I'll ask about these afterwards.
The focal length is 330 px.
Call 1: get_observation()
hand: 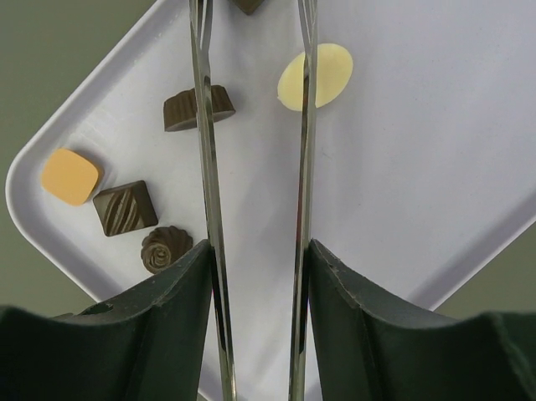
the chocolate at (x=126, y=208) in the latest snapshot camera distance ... 0.173 m.
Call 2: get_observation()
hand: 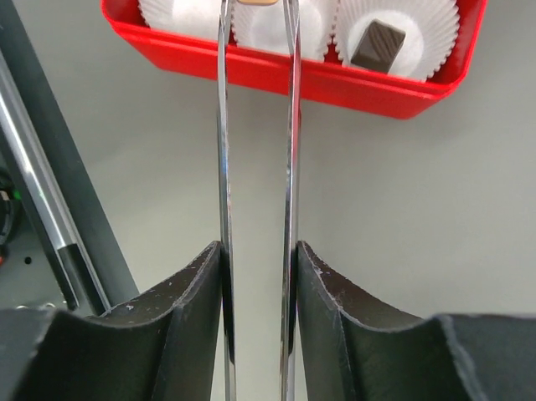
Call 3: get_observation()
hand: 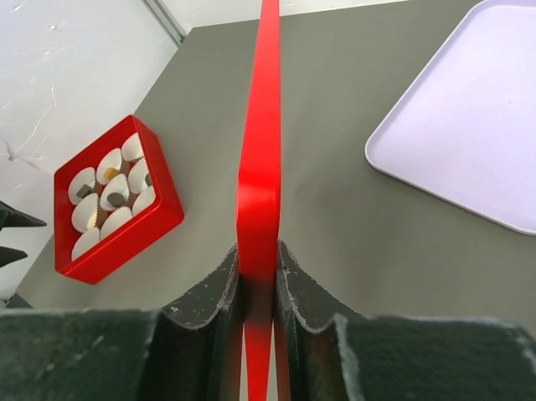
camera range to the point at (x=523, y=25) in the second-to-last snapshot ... 0.215 m.
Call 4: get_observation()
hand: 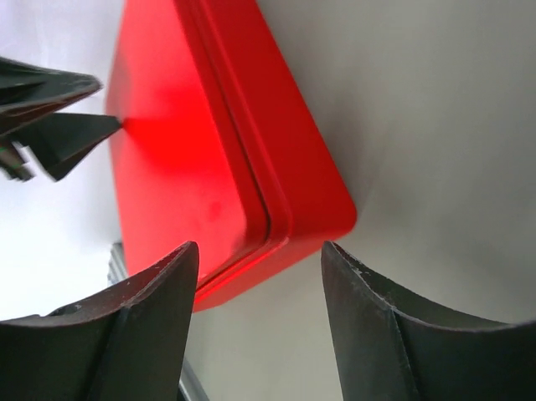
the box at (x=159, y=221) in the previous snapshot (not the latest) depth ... 0.488 m.
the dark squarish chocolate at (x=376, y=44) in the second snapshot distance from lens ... 0.212 m.
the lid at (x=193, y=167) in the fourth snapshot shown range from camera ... 0.189 m.
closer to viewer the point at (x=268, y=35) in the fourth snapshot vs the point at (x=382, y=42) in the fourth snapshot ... The point at (x=382, y=42) in the fourth snapshot.
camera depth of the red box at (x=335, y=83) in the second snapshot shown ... 0.186 m.
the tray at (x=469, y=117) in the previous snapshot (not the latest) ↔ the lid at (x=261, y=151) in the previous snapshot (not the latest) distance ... 0.391 m.
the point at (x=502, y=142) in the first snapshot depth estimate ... 0.183 m.
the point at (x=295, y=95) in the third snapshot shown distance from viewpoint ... 0.539 m.
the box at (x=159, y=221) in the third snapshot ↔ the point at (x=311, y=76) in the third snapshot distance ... 0.342 m.
